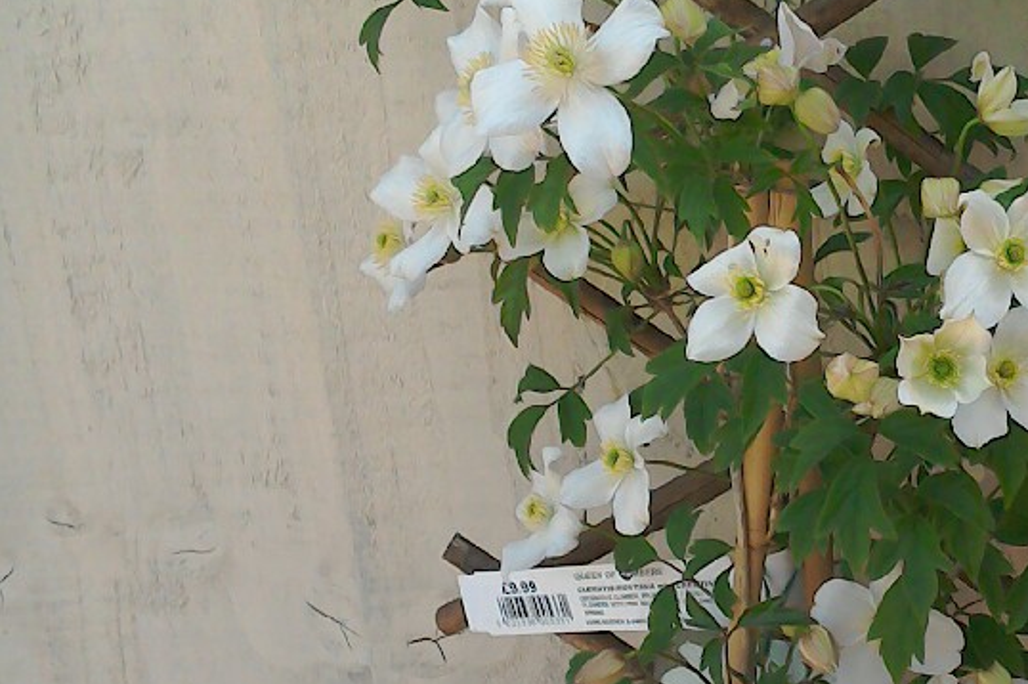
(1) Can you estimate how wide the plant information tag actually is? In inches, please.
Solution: 1.1 in
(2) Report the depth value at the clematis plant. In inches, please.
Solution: 40.1 in
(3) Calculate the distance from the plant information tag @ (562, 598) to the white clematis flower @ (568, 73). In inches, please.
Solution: 13.0 in
